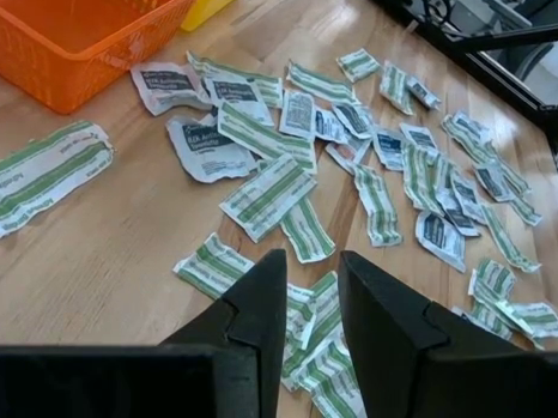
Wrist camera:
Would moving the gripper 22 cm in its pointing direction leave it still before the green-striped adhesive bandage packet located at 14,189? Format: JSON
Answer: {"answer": false}
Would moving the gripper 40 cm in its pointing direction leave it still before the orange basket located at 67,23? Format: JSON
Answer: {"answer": false}
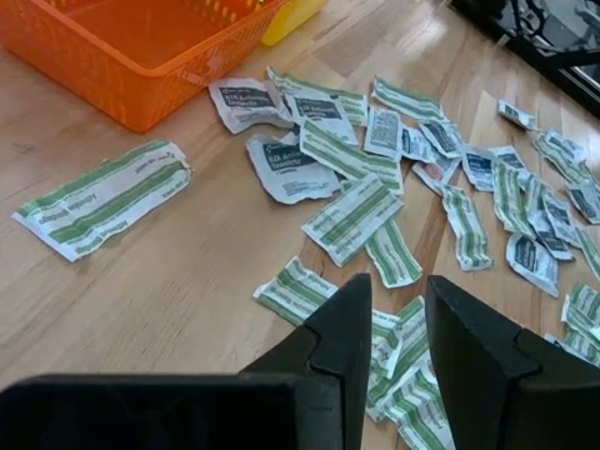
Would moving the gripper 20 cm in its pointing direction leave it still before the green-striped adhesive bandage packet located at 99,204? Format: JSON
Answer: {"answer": false}
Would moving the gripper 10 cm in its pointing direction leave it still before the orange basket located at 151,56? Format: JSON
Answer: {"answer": true}
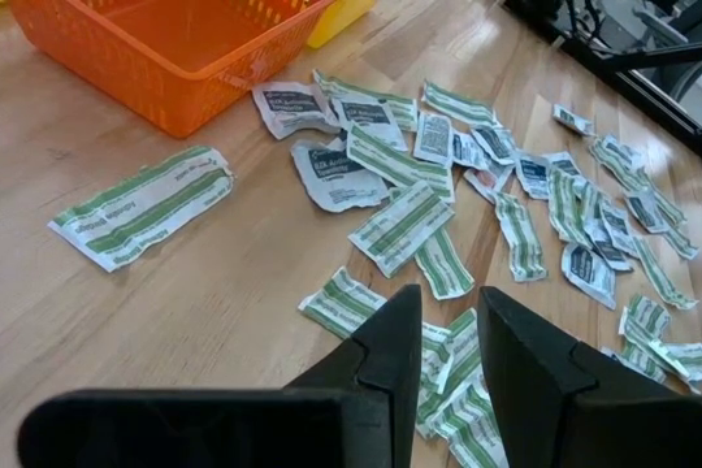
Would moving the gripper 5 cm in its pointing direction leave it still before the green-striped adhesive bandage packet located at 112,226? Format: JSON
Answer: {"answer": true}
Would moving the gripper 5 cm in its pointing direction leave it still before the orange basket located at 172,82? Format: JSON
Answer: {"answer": true}
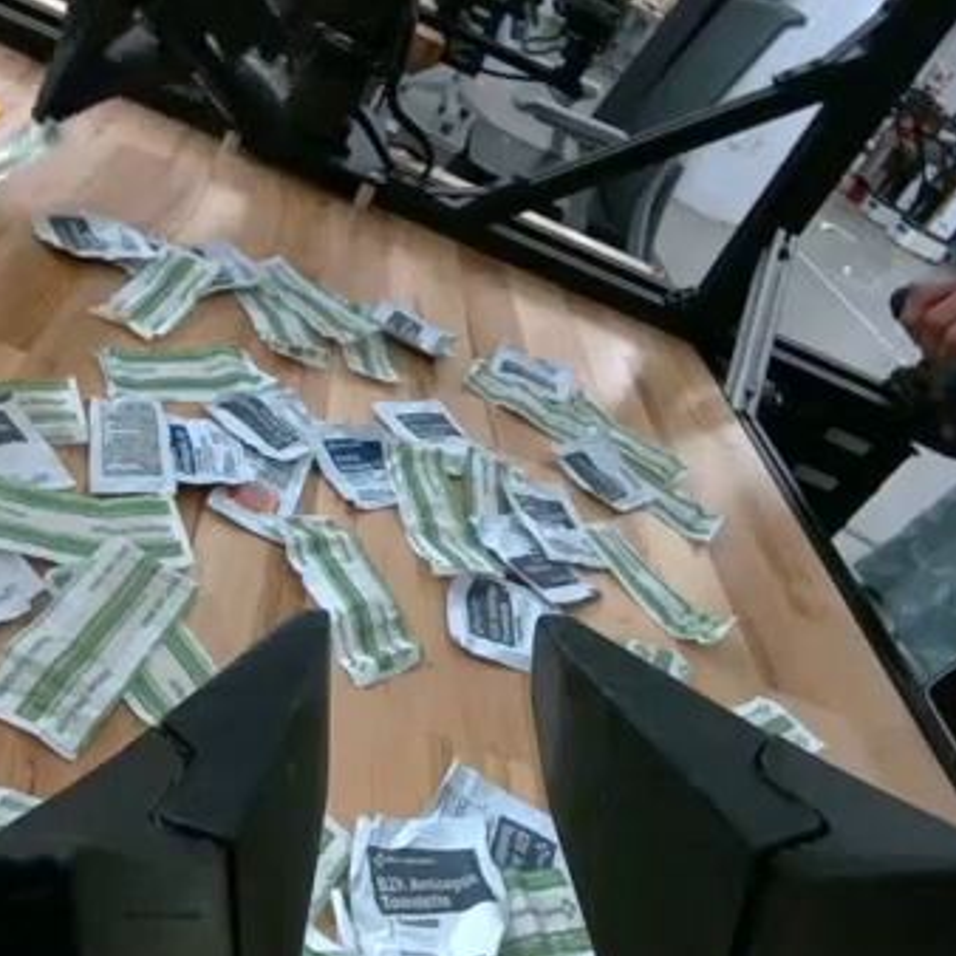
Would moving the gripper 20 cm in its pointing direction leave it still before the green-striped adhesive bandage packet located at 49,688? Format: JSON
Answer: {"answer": false}
